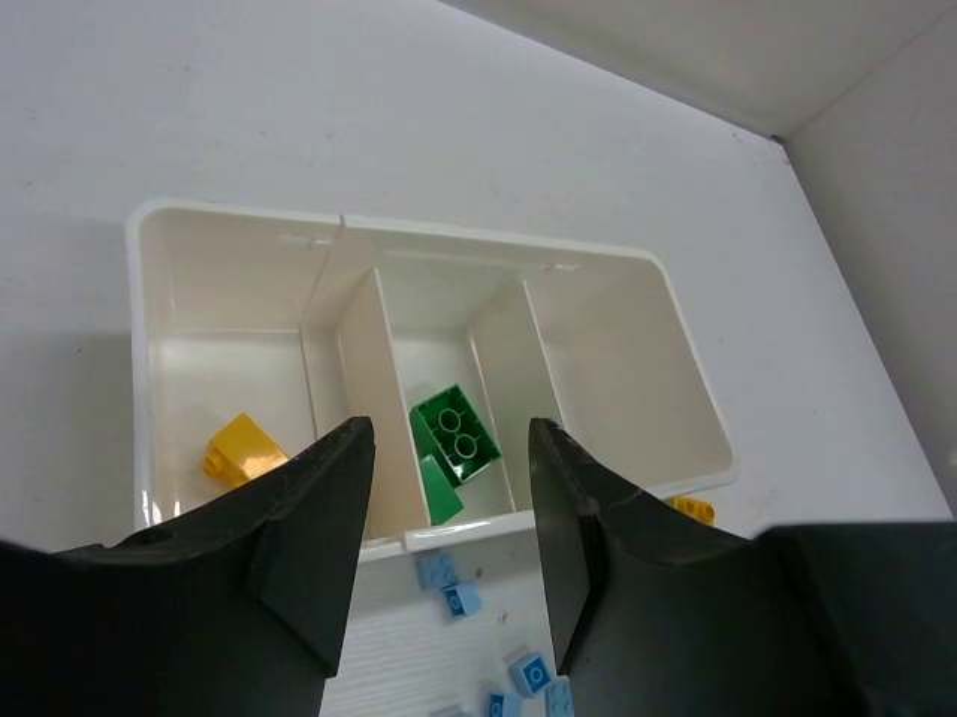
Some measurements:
Am I to the right of the blue lego at (x=530, y=671), meaning I should slide left?
No.
How far forward, along the gripper's axis, is the yellow brick at (x=241, y=451) from the tips of the jaws? I need it in centimetres.
The approach depth from the fingertips to the yellow brick at (x=241, y=451) is about 4.6cm.
Tell me the gap between the fingertips and the white rectangular plastic tray at (x=304, y=321). I need it in centimetres.
The straight-line distance between the gripper tips and the white rectangular plastic tray at (x=304, y=321) is 18.8cm.
does the gripper need to shift right to line up with the yellow brick at (x=241, y=451)
No.
